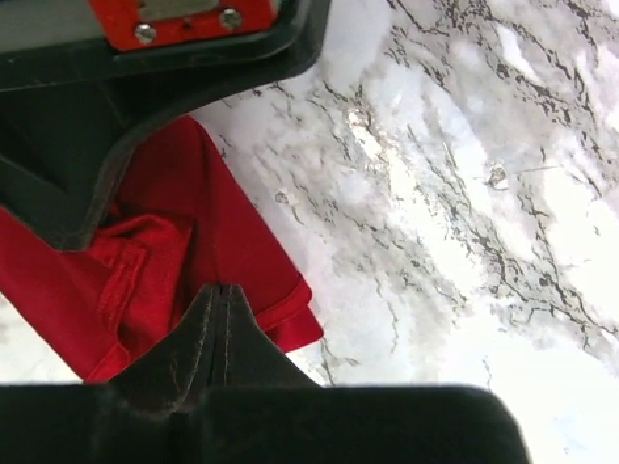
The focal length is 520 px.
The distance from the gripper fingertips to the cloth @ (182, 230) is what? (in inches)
1.1
